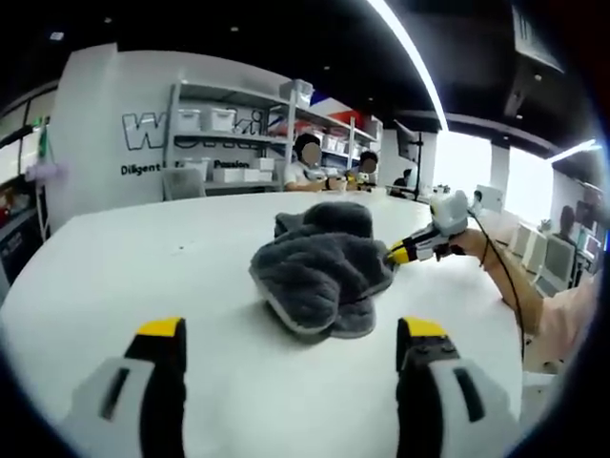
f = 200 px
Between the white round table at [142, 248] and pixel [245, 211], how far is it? around 416 mm
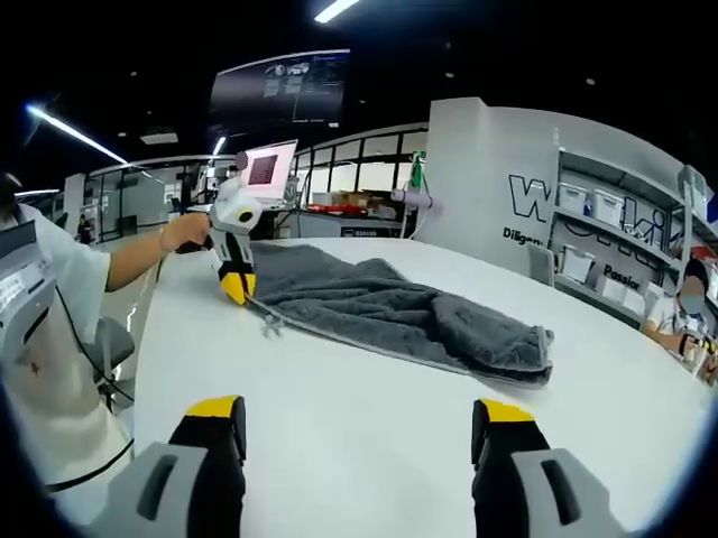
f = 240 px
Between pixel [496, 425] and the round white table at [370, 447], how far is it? around 109 mm
